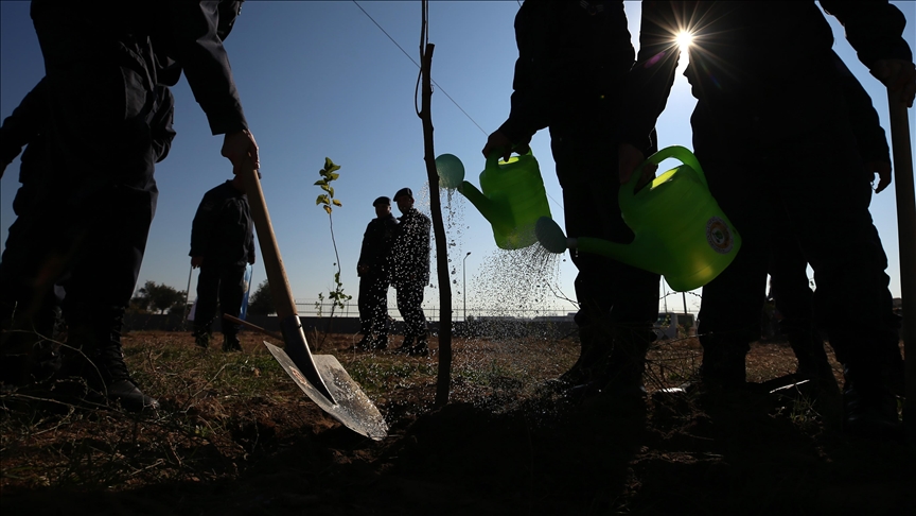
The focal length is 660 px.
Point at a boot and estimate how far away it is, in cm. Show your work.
Pixel: (103, 366)
Edge pixels: (73, 325), (136, 411)
Apparent size = sqrt((136 - 73)^2 + (411 - 325)^2) = 107 px
Physical size ≈ 29.6 cm
Distance = focal length * physical size / apparent size = 660 * 29.6 / 107 = 182.6 cm
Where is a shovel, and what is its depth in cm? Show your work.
Pixel: (295, 347)
Edge pixels: (240, 169), (367, 436)
Apparent size = sqrt((367 - 240)^2 + (436 - 169)^2) = 296 px
Physical size ≈ 79.0 cm
Distance = focal length * physical size / apparent size = 660 * 79.0 / 296 = 176.1 cm
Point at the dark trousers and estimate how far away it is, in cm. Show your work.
Pixel: (814, 213)
Edge pixels: (765, 105), (844, 362)
Apparent size = sqrt((844 - 765)^2 + (362 - 105)^2) = 269 px
Physical size ≈ 77.6 cm
Distance = focal length * physical size / apparent size = 660 * 77.6 / 269 = 190.4 cm
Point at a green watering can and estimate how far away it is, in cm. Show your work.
Pixel: (664, 226)
Edge pixels: (536, 230), (734, 226)
Apparent size = sqrt((734 - 536)^2 + (230 - 226)^2) = 198 px
Physical size ≈ 56.8 cm
Distance = focal length * physical size / apparent size = 660 * 56.8 / 198 = 189.3 cm
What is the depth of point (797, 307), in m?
2.56
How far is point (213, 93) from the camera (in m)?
1.82
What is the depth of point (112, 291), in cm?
195.8
